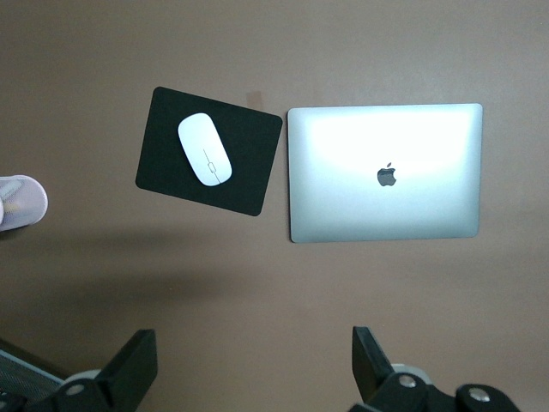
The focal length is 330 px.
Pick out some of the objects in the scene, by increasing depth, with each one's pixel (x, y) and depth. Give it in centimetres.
- white mesh cup: [23, 200]; 49.6 cm
- white computer mouse: [201, 142]; 49.9 cm
- black mouse pad: [250, 137]; 52.0 cm
- silver laptop: [395, 172]; 52.3 cm

